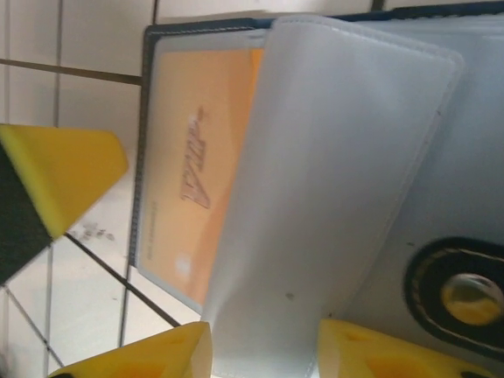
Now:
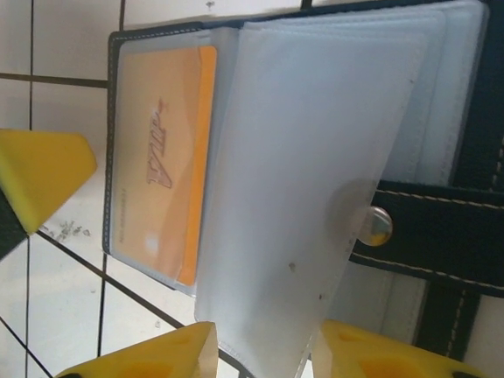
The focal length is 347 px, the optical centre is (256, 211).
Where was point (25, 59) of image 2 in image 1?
[52, 47]
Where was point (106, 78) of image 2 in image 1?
[140, 74]
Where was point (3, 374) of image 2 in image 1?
[24, 363]
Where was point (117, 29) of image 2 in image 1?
[151, 20]
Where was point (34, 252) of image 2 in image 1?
[56, 251]
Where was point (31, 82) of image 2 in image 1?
[59, 74]
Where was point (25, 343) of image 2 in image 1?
[46, 338]
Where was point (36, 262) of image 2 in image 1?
[58, 260]
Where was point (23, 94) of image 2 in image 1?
[50, 84]
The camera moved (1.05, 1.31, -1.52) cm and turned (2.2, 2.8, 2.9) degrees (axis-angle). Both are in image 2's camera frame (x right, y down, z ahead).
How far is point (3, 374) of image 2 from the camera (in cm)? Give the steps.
In image 1: (24, 363)
Lens distortion: small
With the camera's turn undone = (24, 363) rotated by (-2.2, -2.8, -2.9) degrees = (3, 398)
Shift in y = 398 − 374 = 24 px
Pixels from centre = 398 − 211 = 187 px
Depth = (focal length × move down − pixels from centre × move ahead) / shift = (347 × 1.31 − 187 × (-1.52)) / 24 = (454.57 − (-284.24)) / 24 = 738.81 / 24 = 30.8 cm
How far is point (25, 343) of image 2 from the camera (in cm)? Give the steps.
In image 1: (46, 338)
Lens distortion: small
With the camera's turn undone = (46, 338) rotated by (-2.2, -2.8, -2.9) degrees = (26, 369)
Shift in y = 369 − 343 = 26 px
Pixels from centre = 369 − 211 = 158 px
Depth = (focal length × move down − pixels from centre × move ahead) / shift = (347 × 1.31 − 158 × (-1.52)) / 26 = (454.57 − (-240.16)) / 26 = 694.73 / 26 = 26.7 cm
